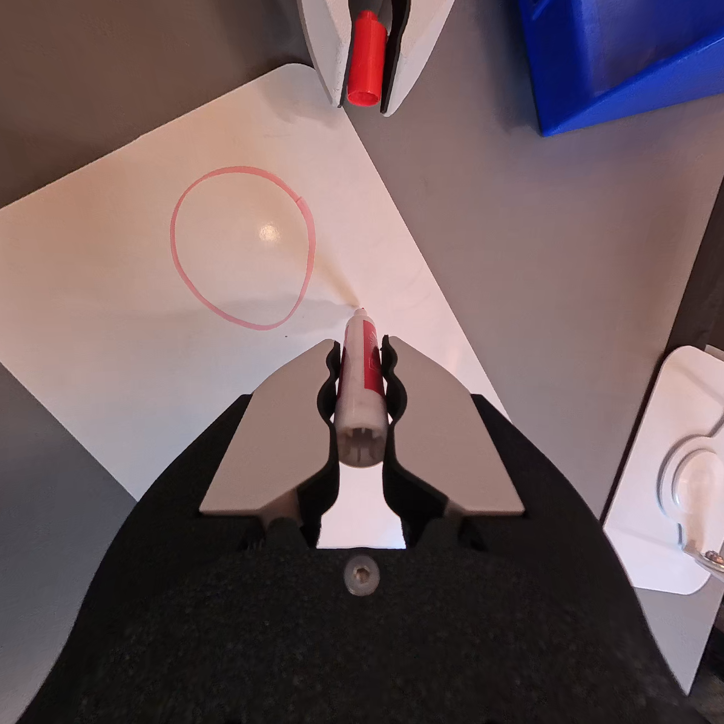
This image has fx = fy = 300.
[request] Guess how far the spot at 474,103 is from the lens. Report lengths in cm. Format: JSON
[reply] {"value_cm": 20.3}
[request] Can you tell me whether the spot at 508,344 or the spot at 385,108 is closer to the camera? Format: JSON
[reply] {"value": "spot at 385,108"}
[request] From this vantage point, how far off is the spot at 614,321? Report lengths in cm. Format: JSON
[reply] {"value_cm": 25.2}
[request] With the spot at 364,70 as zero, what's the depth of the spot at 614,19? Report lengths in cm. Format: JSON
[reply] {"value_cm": 9.0}
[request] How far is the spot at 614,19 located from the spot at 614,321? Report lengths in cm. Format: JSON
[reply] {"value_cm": 21.8}
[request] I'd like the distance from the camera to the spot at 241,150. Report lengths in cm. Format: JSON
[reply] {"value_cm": 17.2}
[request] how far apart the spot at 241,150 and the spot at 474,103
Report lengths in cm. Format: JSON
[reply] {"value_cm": 15.6}
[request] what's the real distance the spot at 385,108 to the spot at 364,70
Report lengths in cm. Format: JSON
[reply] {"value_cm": 1.7}
